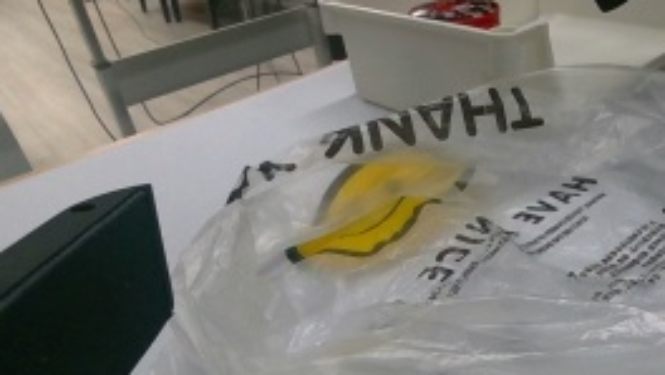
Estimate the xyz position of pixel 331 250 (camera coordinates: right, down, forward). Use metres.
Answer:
(0.000, 0.032, 0.273)

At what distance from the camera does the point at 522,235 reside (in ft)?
0.880

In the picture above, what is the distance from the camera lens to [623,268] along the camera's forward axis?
0.756 ft

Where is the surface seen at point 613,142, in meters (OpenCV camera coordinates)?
(0.157, -0.026, 0.290)

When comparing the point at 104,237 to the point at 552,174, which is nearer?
the point at 104,237

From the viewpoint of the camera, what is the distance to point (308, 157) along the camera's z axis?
0.928 ft

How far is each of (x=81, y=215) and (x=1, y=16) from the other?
4715mm

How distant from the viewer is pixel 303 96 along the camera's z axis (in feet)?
1.622

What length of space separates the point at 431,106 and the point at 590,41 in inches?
11.69

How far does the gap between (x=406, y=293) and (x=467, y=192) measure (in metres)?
0.079

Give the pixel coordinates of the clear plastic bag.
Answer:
[520, 330]

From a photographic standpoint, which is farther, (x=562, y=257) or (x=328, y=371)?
(x=562, y=257)

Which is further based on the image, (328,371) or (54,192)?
(54,192)

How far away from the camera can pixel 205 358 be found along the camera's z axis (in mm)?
216

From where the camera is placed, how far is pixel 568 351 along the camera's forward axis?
188mm

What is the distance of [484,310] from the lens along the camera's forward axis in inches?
8.49

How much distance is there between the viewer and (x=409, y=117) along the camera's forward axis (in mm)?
290

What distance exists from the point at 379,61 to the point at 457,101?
0.430 ft
